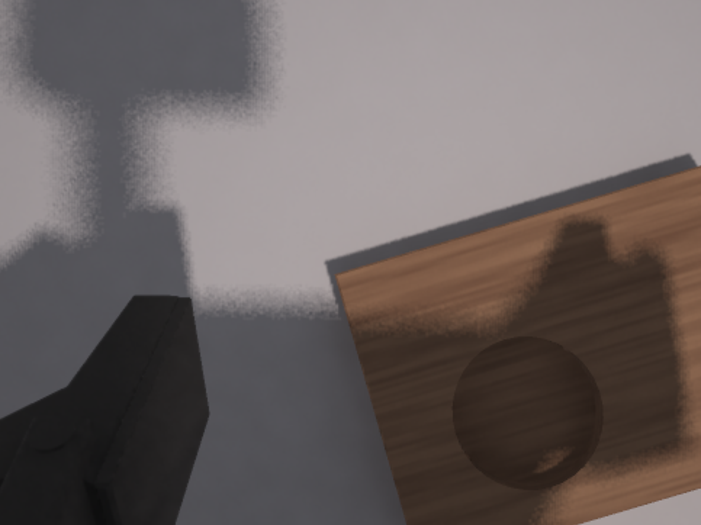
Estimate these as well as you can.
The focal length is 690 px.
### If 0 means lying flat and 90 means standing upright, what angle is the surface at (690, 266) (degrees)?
0

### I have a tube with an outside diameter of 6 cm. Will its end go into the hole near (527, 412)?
no

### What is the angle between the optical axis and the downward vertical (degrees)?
4

